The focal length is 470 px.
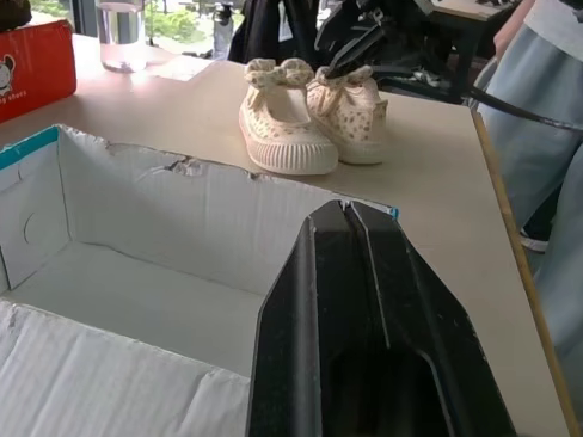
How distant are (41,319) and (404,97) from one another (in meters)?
0.645

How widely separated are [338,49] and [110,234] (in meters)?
0.278

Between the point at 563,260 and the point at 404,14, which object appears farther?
the point at 563,260

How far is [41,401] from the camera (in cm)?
13.5

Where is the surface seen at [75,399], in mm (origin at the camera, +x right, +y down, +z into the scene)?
(-60, 50, 135)

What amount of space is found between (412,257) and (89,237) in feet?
0.908

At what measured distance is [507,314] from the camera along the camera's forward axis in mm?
314

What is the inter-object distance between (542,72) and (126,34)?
621mm

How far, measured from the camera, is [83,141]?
0.268m

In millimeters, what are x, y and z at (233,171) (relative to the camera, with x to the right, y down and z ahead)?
(-31, -25, 250)

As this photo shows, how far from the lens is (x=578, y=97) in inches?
28.01

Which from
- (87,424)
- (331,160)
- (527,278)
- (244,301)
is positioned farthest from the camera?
(331,160)

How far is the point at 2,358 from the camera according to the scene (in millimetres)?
141

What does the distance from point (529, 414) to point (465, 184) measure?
0.255 m

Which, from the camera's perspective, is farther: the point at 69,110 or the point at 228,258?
the point at 69,110

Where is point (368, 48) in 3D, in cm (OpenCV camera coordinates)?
(6.9, -15.4, 42.0)

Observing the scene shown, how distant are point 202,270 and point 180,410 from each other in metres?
0.161

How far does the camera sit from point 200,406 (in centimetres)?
13.5

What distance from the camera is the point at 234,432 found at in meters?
0.133

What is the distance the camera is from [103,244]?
307 mm

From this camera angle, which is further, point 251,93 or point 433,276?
point 251,93

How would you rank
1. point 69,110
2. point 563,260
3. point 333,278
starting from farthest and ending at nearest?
1. point 563,260
2. point 69,110
3. point 333,278

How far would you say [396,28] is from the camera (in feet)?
1.287
